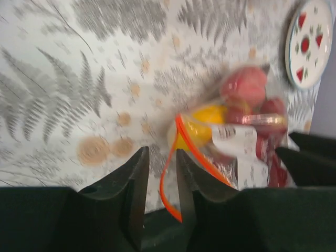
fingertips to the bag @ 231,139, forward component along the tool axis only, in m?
0.049

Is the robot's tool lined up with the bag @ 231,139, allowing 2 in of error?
no

